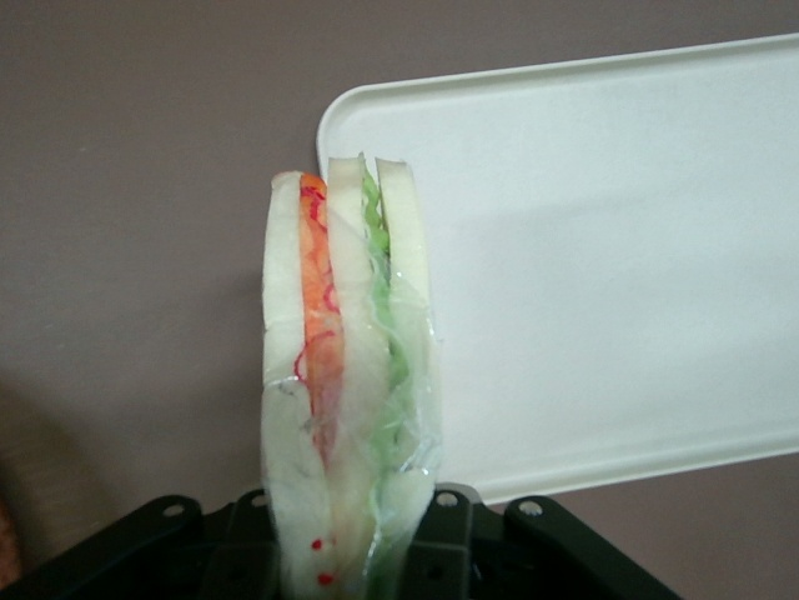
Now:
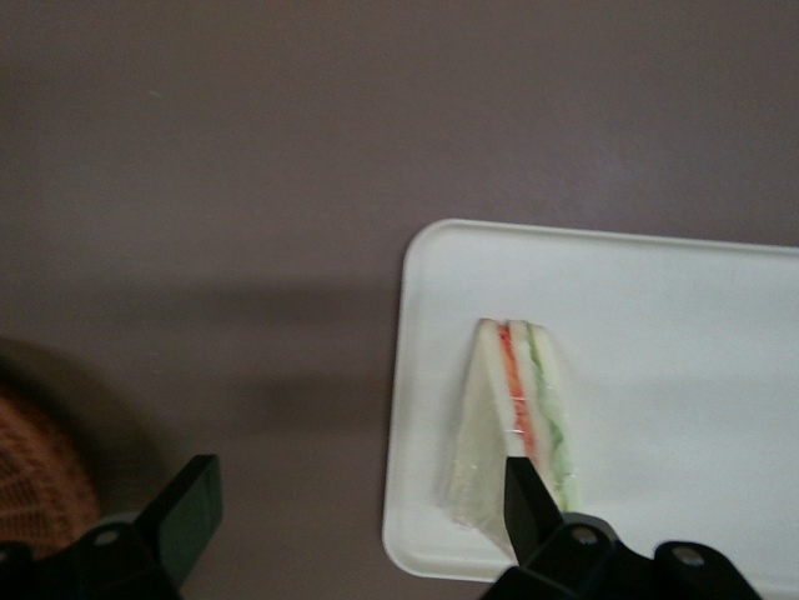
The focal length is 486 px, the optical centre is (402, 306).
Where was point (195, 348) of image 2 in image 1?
[96, 302]
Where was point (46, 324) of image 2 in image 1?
out of view
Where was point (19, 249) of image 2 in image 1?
out of view
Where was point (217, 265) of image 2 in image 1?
[104, 199]
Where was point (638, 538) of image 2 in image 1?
[653, 409]
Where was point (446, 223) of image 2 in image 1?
[352, 92]
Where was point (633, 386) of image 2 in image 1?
[602, 235]
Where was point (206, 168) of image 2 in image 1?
[67, 89]
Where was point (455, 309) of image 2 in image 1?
hidden
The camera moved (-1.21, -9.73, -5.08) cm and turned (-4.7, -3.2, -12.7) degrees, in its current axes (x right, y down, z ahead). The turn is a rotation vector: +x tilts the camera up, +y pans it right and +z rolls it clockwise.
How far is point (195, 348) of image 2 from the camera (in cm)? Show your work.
In image 1: (96, 302)
Lens distortion: small
With the camera's turn undone = (96, 302) rotated by (4.7, 3.2, 12.7) degrees = (142, 200)
Disparity in y = 200 - 348 = -148 px
Pixels from centre = 200 - 306 = -106 px
Depth = (focal length * move down - pixels from centre * move ahead) / disparity = (486 * (-9.73) - (-106) * (-5.08)) / (-148) = (-4728.78 - 538.48) / (-148) = -5267.26 / (-148) = 35.6 cm
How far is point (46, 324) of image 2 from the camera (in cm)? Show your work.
In image 1: out of view, so can't triangulate
Estimated depth ~ 35.5 cm
